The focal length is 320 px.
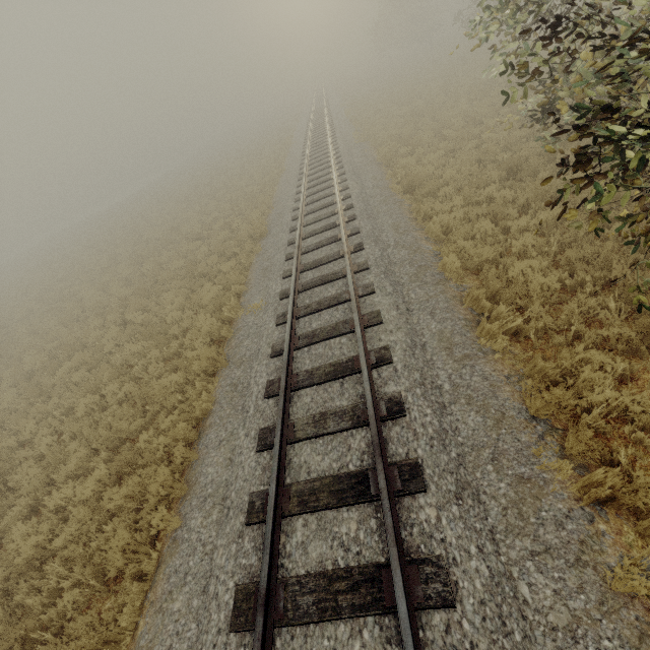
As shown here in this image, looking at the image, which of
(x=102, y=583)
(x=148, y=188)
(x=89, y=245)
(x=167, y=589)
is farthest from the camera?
(x=148, y=188)

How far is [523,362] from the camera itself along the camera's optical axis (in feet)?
17.5

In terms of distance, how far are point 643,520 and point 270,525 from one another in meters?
4.18

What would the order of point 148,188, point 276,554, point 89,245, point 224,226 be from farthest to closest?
point 148,188, point 89,245, point 224,226, point 276,554

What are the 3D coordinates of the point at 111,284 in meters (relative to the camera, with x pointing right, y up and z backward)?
(-11.32, 2.12, -17.20)

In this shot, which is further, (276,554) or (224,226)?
(224,226)

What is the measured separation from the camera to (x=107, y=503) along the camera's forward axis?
20.3 ft

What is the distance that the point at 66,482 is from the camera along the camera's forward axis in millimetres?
7359

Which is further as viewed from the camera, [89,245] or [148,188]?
[148,188]

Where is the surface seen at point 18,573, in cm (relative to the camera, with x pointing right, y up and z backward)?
(-559, -453, -593)

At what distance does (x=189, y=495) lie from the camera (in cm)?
548

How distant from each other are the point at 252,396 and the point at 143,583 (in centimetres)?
316

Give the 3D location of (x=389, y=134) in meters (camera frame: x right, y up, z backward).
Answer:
(3.32, 9.81, -16.73)

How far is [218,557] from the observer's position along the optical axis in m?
4.42

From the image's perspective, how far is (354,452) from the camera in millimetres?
4688

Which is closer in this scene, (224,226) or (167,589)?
(167,589)

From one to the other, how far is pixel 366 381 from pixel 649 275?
4.90 meters

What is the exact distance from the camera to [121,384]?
9.22 metres

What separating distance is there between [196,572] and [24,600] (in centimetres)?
339

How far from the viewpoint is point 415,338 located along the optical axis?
5.99 m

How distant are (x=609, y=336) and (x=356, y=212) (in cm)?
801

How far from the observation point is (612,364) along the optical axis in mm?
4535

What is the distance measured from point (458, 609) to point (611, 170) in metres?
5.12
